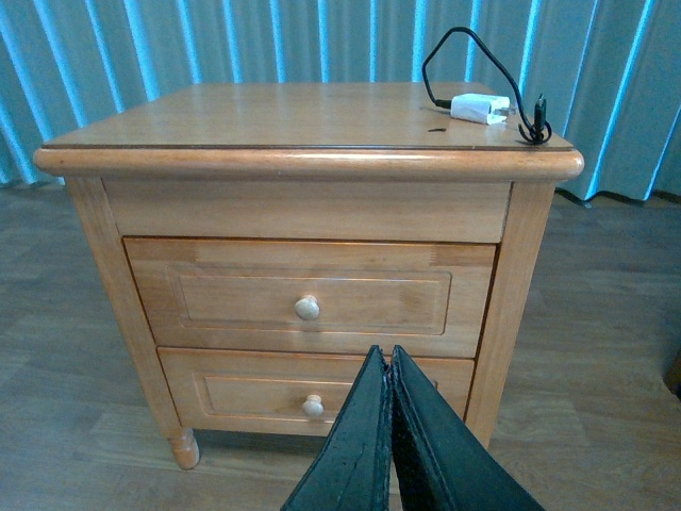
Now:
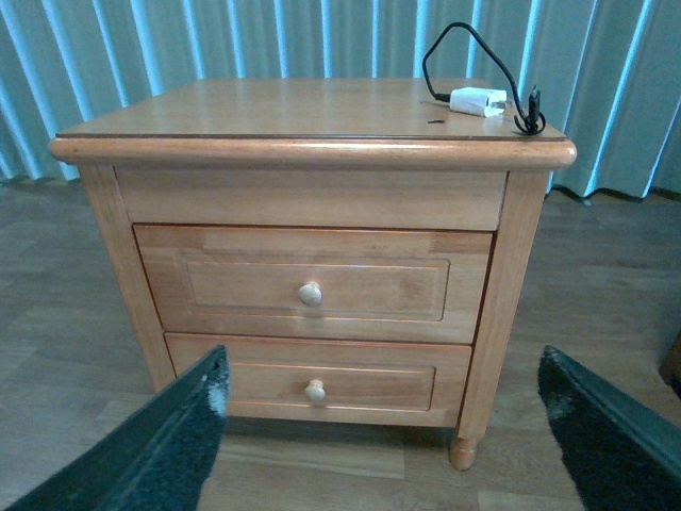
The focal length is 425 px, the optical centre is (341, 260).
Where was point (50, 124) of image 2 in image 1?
[44, 128]
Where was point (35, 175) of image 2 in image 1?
[29, 179]
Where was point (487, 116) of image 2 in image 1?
[490, 124]
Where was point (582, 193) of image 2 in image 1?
[583, 196]
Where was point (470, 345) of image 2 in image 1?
[473, 359]
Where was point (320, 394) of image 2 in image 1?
[318, 409]
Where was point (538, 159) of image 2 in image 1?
[544, 169]
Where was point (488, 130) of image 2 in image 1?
[491, 139]
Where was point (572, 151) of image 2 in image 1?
[580, 161]
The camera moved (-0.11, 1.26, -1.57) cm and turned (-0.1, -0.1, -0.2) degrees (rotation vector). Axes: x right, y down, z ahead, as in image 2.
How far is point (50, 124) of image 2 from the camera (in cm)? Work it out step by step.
Same point in image 1: (44, 128)
Lens distortion: small
Without the rotation = (44, 128) rotated by (0.1, 0.1, 0.2) degrees = (45, 126)
Disparity in x = 45 - 50 = -5 px, too small to triangulate
Depth: about 145.7 cm
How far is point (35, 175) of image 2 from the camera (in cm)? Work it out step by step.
Same point in image 1: (29, 179)
Lens distortion: small
Without the rotation = (29, 179) rotated by (0.1, 0.1, 0.2) degrees = (30, 177)
Disparity in x = 30 - 35 = -5 px, too small to triangulate
Depth: about 161.7 cm
